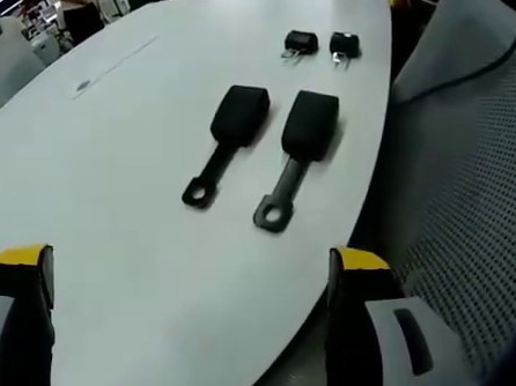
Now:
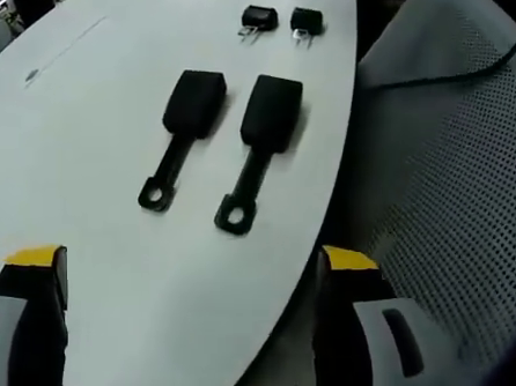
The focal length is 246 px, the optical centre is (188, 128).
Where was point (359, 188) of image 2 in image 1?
[390, 196]
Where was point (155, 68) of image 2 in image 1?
[204, 85]
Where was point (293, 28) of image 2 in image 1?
[332, 51]
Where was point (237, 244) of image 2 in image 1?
[273, 242]
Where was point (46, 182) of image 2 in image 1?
[92, 179]
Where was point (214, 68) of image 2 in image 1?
[259, 84]
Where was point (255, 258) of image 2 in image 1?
[289, 256]
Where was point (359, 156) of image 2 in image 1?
[391, 167]
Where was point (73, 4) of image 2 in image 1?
[122, 25]
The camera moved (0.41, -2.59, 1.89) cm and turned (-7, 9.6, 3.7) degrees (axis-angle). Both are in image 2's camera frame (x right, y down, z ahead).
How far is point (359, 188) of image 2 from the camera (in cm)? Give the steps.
In image 1: (390, 196)
Lens distortion: too large to triangulate
Depth ~ 18.3 cm
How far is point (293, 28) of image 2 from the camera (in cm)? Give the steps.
In image 1: (332, 51)
Lens distortion: too large to triangulate
Depth ~ 32.9 cm
